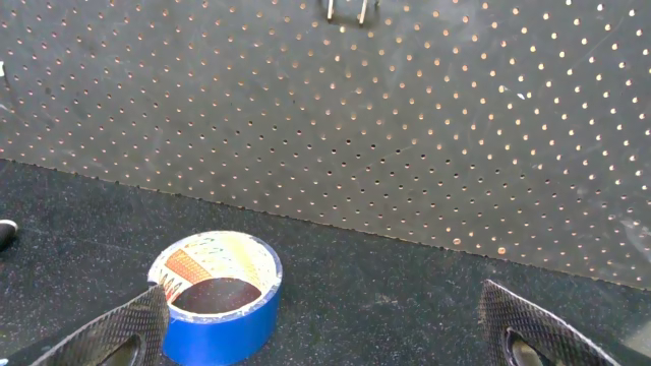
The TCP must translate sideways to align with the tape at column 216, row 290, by 9 cm to the left.
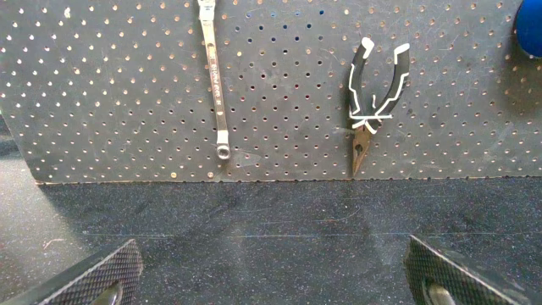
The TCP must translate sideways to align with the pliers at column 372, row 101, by 11 cm to the right.
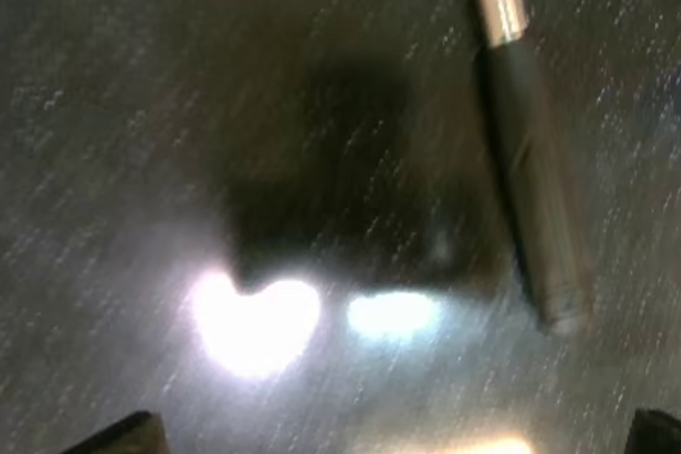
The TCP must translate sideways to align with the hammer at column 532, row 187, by 3 cm to the right.
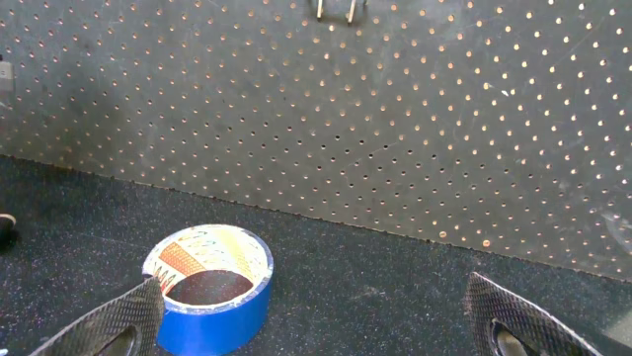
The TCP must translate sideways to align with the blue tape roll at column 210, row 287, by 9 cm to the left.
